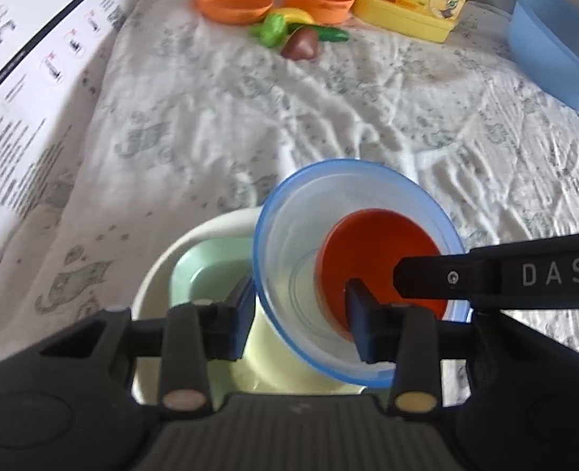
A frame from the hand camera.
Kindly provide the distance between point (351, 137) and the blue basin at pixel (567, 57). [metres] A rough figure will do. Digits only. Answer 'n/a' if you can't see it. 0.38
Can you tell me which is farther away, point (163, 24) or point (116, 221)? point (163, 24)
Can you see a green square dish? Yes
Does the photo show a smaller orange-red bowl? Yes
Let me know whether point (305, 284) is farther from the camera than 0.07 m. Yes
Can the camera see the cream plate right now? Yes
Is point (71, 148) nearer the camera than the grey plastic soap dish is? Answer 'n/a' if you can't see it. n/a
